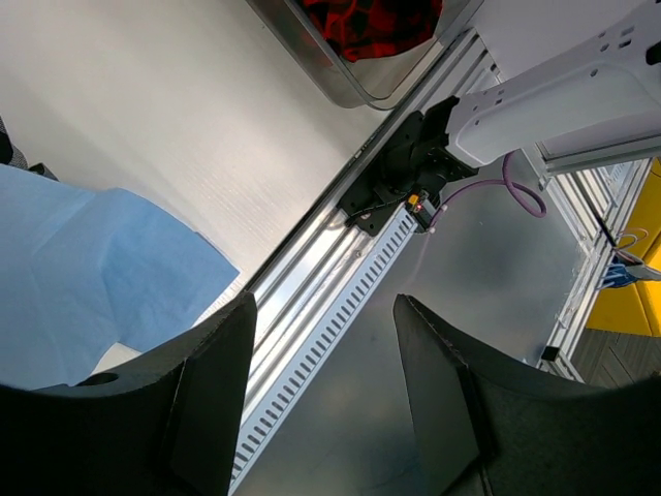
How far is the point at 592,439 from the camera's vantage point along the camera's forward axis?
4.4cm

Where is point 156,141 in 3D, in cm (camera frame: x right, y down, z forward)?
(-18.1, -11.4, 41.4)

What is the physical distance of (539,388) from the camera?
0.064 metres

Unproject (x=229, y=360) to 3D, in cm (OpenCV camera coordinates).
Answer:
(-2.8, 2.9, 10.9)

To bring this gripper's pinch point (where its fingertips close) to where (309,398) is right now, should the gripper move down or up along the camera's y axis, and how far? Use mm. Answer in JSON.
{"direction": "down", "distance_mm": 161}

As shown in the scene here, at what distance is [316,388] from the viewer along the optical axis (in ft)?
1.645

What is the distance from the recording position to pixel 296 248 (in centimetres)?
49.2

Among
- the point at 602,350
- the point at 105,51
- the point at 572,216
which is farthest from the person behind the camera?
the point at 602,350

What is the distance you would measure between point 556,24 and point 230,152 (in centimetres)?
51.6

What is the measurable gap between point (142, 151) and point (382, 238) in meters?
0.316

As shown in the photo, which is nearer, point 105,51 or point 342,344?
point 105,51

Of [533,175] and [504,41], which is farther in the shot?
[533,175]

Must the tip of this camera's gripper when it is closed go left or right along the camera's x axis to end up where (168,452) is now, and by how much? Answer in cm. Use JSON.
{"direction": "left", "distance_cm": 2.6}

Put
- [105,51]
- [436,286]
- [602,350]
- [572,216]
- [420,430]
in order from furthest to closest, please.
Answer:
[602,350] > [572,216] > [436,286] > [105,51] > [420,430]

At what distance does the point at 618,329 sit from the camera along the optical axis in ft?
7.267

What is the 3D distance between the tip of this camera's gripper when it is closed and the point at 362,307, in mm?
395

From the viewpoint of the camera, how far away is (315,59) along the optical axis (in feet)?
1.529

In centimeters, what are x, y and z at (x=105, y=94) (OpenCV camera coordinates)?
(-22.2, -15.4, 39.1)

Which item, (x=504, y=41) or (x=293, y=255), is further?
(x=504, y=41)

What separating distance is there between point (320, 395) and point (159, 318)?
0.219 m

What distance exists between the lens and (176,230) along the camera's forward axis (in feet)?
1.290

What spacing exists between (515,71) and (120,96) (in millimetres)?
622

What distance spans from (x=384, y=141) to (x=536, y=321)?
45.1 centimetres

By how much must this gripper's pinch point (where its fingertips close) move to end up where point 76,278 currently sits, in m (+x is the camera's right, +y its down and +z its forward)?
(-0.200, 0.002, 0.166)

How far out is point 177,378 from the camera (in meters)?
0.074

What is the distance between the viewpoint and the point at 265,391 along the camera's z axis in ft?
1.531

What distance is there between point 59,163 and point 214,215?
0.490 ft
